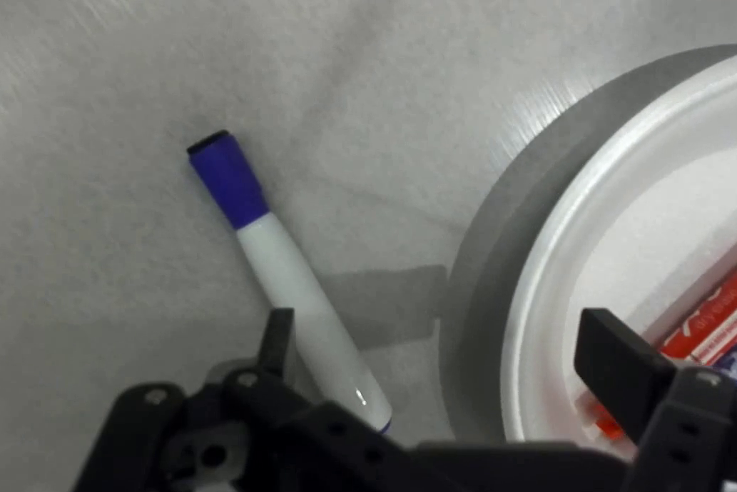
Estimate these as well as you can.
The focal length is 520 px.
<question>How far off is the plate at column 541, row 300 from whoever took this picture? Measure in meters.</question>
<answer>Approximately 0.19 m.</answer>
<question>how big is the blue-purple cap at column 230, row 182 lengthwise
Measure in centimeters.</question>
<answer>Approximately 3 cm.</answer>
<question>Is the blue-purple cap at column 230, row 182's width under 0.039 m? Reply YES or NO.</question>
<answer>YES.</answer>
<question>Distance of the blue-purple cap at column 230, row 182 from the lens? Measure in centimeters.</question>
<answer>Approximately 18 cm.</answer>
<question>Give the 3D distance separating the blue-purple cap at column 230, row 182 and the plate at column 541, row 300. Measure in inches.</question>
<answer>Approximately 5 in.</answer>
